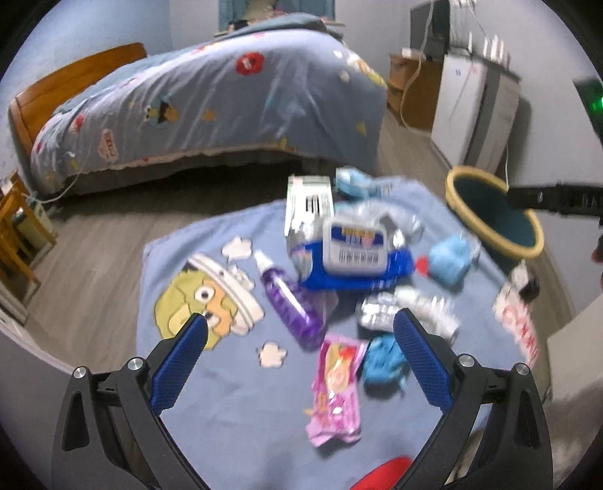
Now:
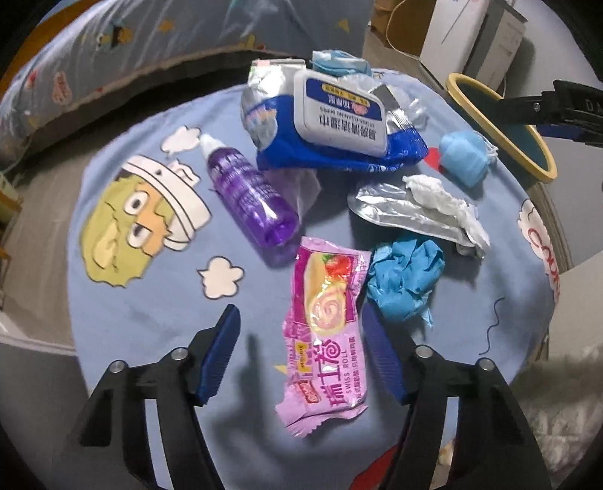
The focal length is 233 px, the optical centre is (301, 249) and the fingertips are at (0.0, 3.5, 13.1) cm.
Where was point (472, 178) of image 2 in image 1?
[452, 280]
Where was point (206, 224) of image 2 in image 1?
[261, 319]
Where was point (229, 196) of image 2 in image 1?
[280, 305]
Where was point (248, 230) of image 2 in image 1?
[291, 328]
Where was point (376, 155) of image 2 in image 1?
[377, 275]
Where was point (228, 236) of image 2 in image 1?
[276, 328]
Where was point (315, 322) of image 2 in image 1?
[330, 383]
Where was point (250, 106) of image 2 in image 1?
[294, 245]
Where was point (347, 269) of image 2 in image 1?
[351, 354]
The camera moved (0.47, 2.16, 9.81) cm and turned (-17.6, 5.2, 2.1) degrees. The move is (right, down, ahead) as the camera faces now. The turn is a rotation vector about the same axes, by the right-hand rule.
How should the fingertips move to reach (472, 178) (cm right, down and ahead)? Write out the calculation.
Same point in image 1: (452, 280)
Lens distortion: too large to triangulate
Depth ≈ 17.2 cm
Right of the camera ≈ 16.5 cm
Down from the camera ≈ -6.8 cm
From the fingertips = (right, down, depth) - fingertips = (16.5, -6.8, 17.2) - (0.0, 3.5, 13.1) = (16.5, -10.3, 4.1) cm
Would closing now pinch that exact spot? no
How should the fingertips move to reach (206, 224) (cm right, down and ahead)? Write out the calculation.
Same point in image 1: (261, 319)
Lens distortion: too large to triangulate
Depth ≈ 16.6 cm
Right of the camera ≈ -7.3 cm
Down from the camera ≈ -1.9 cm
From the fingertips = (right, down, depth) - fingertips = (-7.3, -1.9, 16.6) - (0.0, 3.5, 13.1) = (-7.3, -5.4, 3.5) cm
Would closing now pinch that exact spot? no
